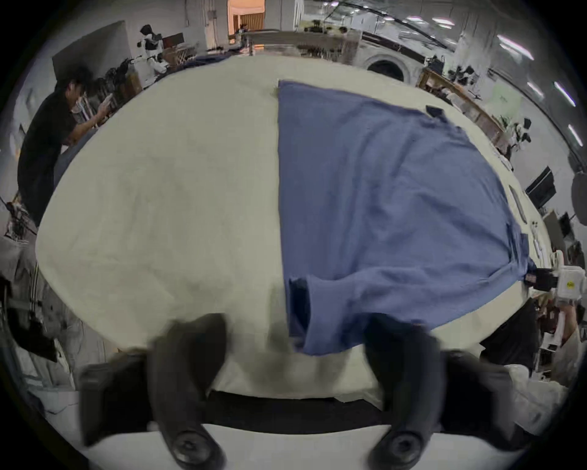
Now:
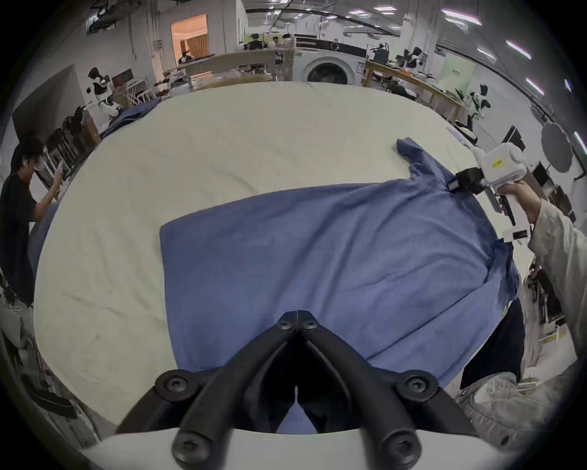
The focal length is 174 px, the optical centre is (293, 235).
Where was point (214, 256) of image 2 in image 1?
[333, 148]
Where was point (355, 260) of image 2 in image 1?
[436, 189]
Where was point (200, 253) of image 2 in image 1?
[319, 143]
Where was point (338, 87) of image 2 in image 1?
[400, 82]
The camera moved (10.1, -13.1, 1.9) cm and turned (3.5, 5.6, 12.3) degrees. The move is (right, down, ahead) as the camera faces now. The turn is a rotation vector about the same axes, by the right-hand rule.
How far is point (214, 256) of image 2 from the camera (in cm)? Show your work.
Match in image 1: (333, 148)
Lens distortion: too large to triangulate
Estimated depth ≈ 19.3 cm
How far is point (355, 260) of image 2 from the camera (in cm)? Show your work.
Match in image 1: (436, 189)
Lens distortion: too large to triangulate
Estimated depth ≈ 20.8 cm
